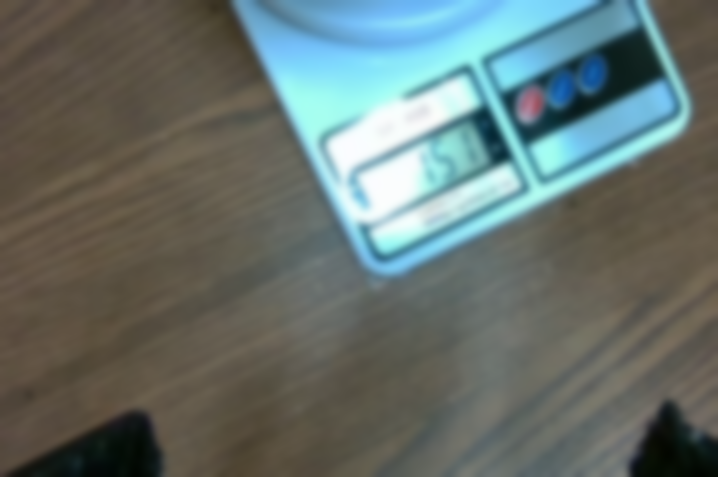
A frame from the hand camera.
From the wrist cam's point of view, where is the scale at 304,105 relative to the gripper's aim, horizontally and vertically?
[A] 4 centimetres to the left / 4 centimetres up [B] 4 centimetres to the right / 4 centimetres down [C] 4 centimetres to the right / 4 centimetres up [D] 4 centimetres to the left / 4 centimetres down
A
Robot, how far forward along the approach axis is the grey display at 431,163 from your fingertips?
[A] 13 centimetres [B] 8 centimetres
A
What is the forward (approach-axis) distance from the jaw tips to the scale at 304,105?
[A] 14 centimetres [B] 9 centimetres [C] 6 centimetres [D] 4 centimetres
A
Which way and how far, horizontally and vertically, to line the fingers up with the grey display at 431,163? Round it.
1 centimetre to the right / 2 centimetres up
